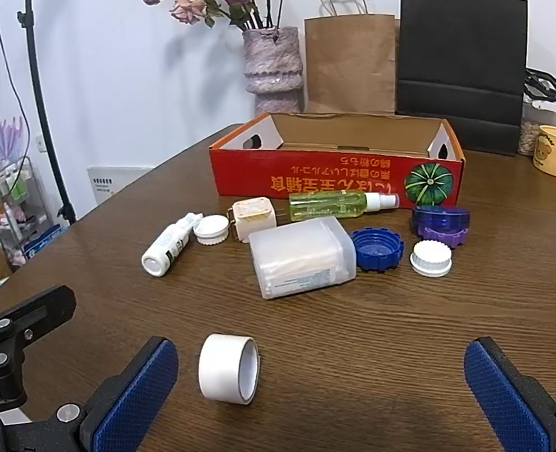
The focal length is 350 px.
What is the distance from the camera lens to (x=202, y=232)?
0.373m

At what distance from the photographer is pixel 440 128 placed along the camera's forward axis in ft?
1.747

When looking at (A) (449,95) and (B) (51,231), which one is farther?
(B) (51,231)

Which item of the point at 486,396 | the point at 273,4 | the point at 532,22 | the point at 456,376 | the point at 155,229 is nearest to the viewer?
the point at 486,396

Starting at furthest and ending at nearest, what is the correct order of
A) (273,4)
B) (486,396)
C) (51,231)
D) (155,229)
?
(51,231)
(273,4)
(155,229)
(486,396)

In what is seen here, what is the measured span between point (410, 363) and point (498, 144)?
0.549 metres

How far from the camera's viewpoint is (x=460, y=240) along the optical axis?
0.315 meters

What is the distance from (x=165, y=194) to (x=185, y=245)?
16.8 cm

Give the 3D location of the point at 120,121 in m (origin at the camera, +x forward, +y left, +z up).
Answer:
(1.080, 0.559, 0.364)

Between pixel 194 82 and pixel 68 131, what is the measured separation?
0.726 metres

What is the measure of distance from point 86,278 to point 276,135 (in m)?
0.427

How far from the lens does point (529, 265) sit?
284 millimetres

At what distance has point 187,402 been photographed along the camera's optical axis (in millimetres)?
210

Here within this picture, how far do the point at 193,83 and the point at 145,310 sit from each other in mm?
784

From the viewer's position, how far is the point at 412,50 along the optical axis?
0.559 m

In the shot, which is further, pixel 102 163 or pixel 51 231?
pixel 51 231

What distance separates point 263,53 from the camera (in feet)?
2.169

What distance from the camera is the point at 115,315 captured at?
11.46 inches

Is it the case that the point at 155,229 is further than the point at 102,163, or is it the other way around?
the point at 102,163

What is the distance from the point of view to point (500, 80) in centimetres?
50.6

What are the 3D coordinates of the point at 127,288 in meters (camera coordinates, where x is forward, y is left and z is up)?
(0.325, 0.155, -0.062)

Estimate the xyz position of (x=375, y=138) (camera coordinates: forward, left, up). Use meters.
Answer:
(0.587, -0.172, 0.159)

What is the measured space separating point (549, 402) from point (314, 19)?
0.787 meters
